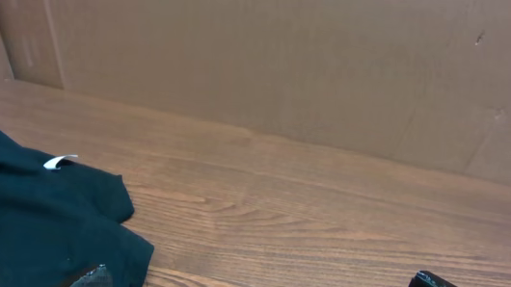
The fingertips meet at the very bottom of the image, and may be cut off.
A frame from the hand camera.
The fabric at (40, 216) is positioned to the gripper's left.
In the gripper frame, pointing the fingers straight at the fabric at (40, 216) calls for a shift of 18.5 centimeters to the left and 7.5 centimeters down.
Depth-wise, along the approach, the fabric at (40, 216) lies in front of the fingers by 14.5 centimeters.
